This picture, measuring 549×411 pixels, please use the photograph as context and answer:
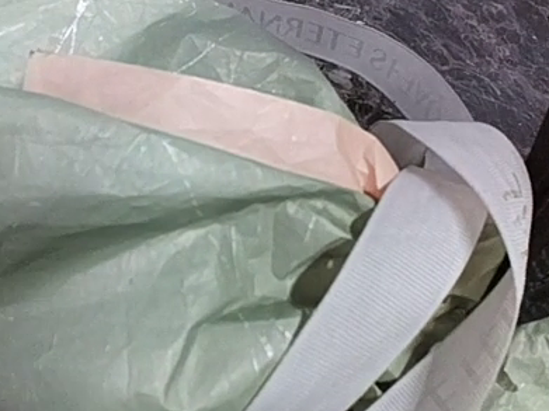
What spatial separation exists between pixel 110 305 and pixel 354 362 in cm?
5.1

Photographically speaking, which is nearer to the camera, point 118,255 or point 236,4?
point 118,255

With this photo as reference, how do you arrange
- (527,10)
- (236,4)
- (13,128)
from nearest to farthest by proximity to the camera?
(13,128), (236,4), (527,10)

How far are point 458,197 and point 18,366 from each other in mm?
96

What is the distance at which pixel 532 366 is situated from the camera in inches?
4.77

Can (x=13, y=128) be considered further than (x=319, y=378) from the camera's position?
No

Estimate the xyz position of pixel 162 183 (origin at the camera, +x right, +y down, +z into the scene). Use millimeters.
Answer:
(-19, -4, 81)

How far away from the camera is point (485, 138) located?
0.353ft

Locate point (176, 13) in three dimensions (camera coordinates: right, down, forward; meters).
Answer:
(-0.023, -0.047, 0.109)

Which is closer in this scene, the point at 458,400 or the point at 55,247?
the point at 55,247

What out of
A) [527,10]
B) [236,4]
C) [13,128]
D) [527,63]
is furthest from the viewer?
[527,10]

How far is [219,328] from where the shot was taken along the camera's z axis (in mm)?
89

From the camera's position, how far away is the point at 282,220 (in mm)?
97

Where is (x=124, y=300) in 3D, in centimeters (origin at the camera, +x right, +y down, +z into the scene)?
(-2.7, 1.7, 8.3)

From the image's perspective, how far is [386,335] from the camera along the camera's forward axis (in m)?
0.097

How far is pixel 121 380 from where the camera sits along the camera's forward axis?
0.262 feet

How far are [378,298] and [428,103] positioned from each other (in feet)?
0.376

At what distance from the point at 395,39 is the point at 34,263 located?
18.8 centimetres

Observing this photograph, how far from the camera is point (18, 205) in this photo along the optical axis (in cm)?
6.9

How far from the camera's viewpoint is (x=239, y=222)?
94mm

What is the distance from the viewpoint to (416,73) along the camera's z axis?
18.8 centimetres

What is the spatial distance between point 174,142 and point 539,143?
90 millimetres
